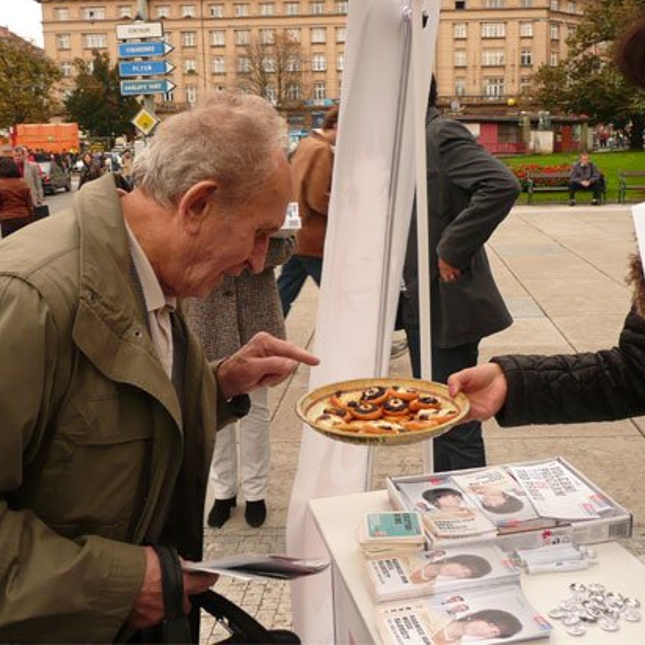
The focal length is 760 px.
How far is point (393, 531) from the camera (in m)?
1.635
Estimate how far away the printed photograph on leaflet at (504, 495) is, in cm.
184.7
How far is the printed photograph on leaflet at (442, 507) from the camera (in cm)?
181.1
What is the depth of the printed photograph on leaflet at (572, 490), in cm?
187.3
